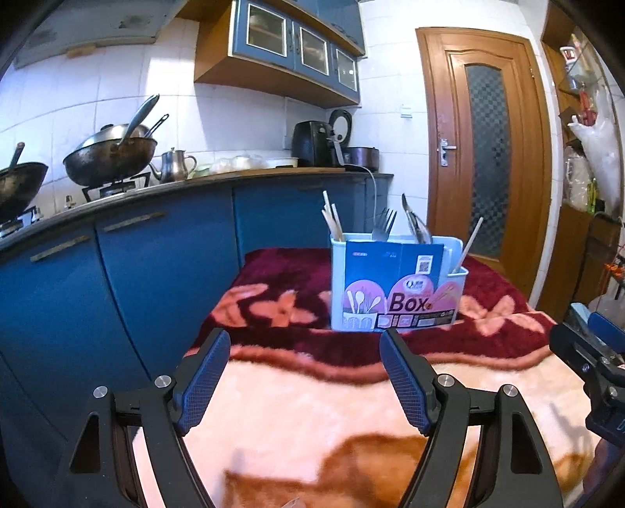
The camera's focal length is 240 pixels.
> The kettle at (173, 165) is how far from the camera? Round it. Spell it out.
Eighty centimetres
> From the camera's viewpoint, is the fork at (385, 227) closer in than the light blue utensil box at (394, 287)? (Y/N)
N
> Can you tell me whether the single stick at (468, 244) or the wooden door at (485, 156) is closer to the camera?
The single stick
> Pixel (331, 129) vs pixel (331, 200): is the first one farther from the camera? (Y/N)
Y
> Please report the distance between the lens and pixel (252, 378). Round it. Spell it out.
Twenty-three centimetres
